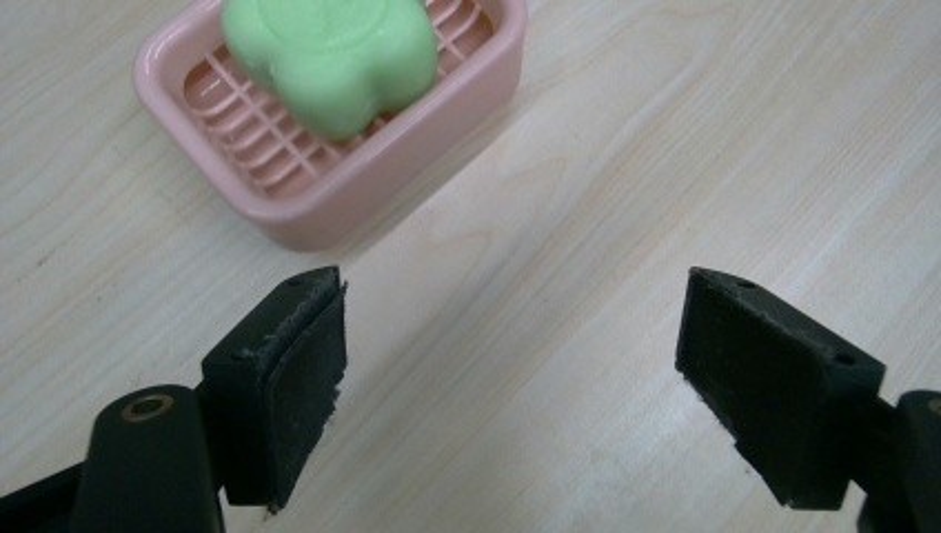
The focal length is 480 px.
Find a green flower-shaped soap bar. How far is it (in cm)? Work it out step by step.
Pixel: (340, 54)
Endpoints: (245, 69), (436, 69)
Span in pixels = 436 - 245 = 191 px
Physical span ≈ 5.8 cm
Depth = focal length * physical span / span in pixels = 480 * 5.8 / 191 = 14.6 cm
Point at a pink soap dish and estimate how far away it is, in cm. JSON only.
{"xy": [291, 205], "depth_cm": 14.8}
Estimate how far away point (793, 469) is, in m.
0.069
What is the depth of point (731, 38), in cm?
19.9
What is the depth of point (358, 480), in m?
0.165
